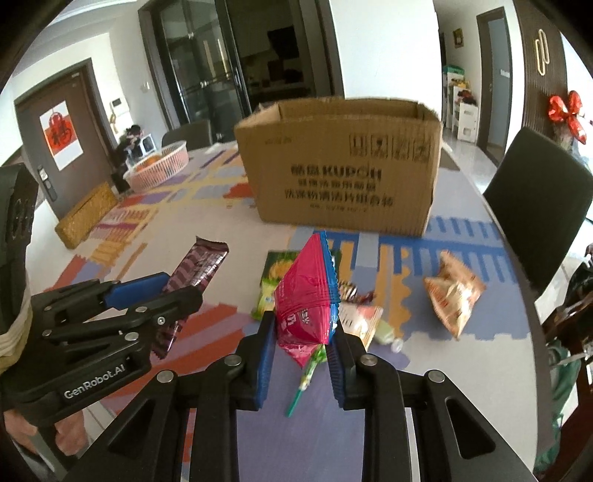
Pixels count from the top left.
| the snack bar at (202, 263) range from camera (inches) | 6.0 |
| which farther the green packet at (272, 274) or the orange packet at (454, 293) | green packet |
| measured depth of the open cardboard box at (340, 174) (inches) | 9.3 |
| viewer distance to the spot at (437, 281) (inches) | 6.9 |
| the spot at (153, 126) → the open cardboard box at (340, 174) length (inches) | 90.2 |
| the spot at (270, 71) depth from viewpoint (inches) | 108.6 |
